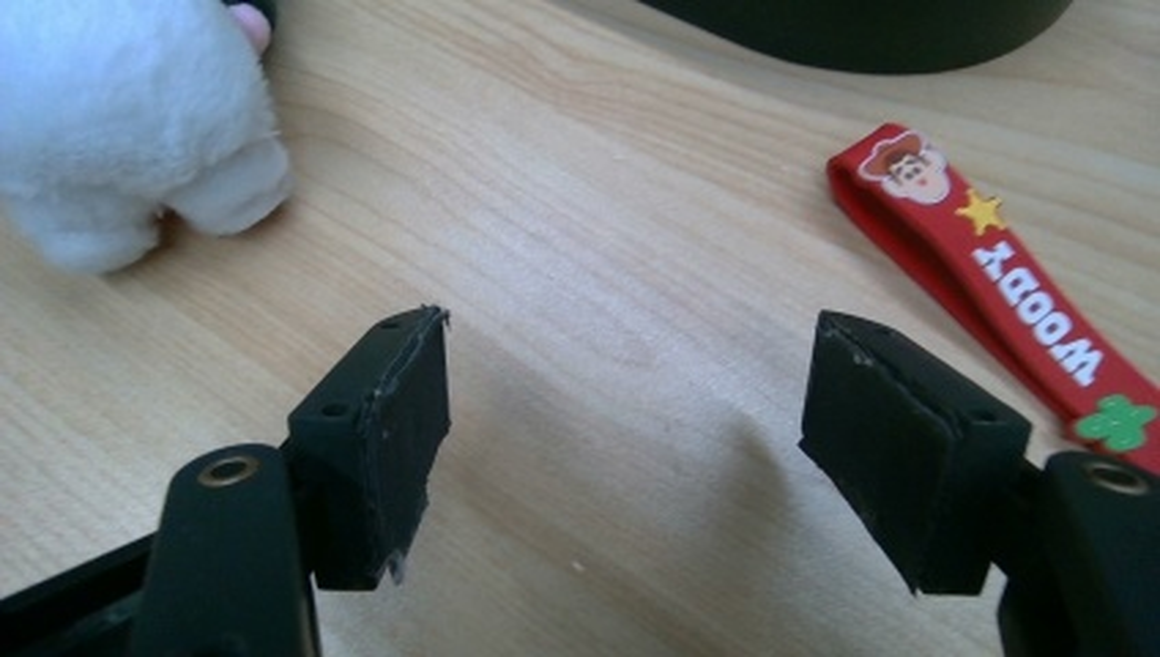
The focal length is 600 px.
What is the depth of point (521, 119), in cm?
14.8
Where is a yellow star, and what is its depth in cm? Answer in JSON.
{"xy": [980, 212], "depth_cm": 12.2}
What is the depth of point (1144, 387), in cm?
11.3
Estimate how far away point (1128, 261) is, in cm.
13.3
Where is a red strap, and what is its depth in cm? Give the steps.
Pixel: (931, 223)
Edge pixels: (976, 335), (1041, 269)
Apparent size = sqrt((1041 - 976)^2 + (335 - 269)^2) = 93 px
True size: about 1.8 cm
Distance = focal length * true size / apparent size = 600 * 1.8 / 93 = 11.6 cm
